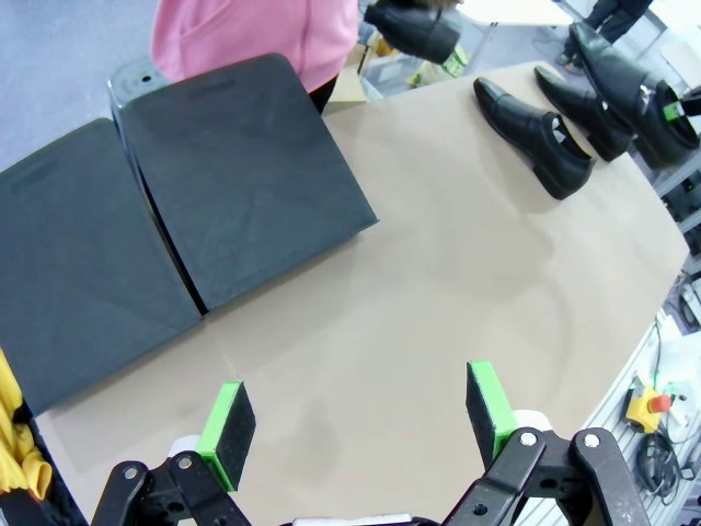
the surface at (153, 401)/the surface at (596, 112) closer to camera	The surface at (153, 401).
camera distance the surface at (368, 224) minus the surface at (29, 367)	16.1 cm.
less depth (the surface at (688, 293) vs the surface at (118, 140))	The surface at (118, 140).
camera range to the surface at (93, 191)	34.0 cm.
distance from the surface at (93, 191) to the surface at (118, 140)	6.0 cm.
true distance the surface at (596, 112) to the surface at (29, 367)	100.5 cm.
